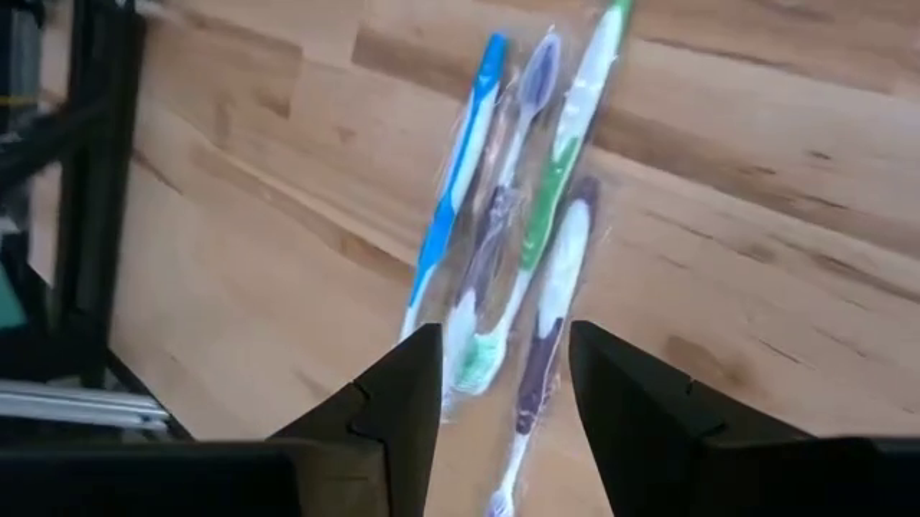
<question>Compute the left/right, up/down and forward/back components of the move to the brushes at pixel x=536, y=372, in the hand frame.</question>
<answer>2.0 cm right, then 6.8 cm down, then 8.6 cm forward</answer>
